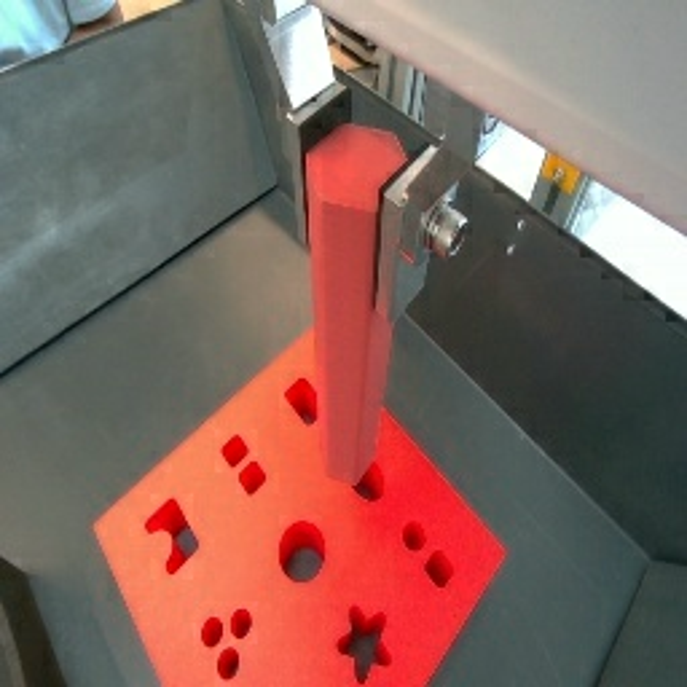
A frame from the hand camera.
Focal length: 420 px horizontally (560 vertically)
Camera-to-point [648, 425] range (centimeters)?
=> About 32.4 cm.
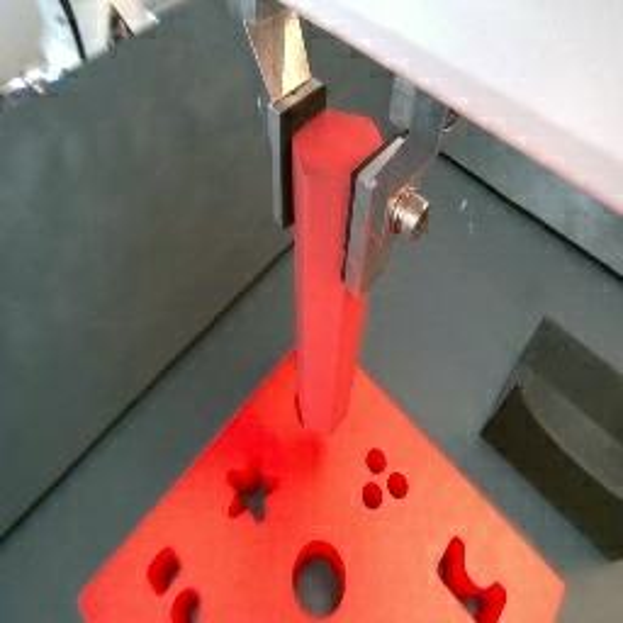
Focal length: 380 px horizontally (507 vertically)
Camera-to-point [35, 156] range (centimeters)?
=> About 29.8 cm.
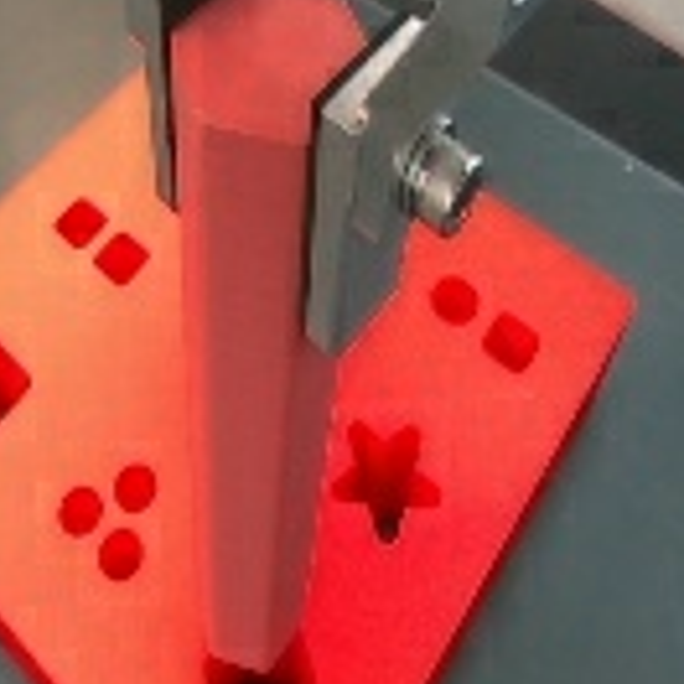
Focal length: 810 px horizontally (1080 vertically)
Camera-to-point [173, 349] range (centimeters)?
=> About 30.4 cm.
